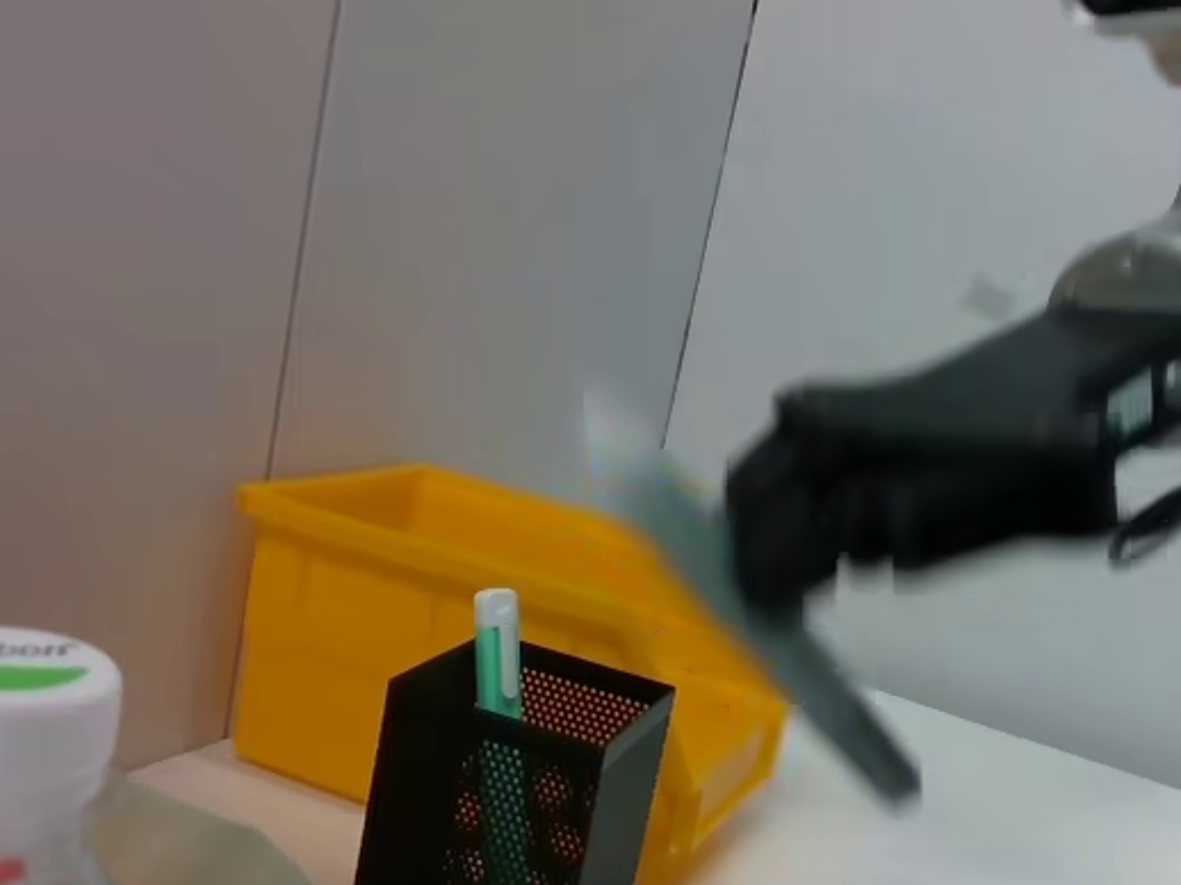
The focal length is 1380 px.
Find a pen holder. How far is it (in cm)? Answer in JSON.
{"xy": [505, 824], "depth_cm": 41.7}
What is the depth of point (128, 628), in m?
0.552
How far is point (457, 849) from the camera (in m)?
0.422
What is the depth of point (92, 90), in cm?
46.7
